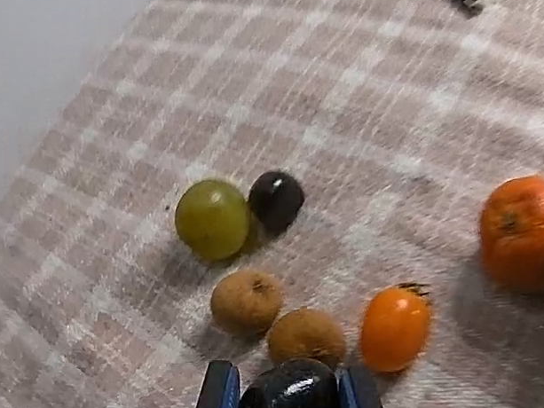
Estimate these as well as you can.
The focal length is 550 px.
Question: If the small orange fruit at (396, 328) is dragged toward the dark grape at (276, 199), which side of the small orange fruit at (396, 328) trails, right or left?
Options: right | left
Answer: right

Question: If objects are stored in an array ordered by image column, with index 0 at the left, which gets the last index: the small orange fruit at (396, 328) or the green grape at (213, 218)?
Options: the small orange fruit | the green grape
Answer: the small orange fruit

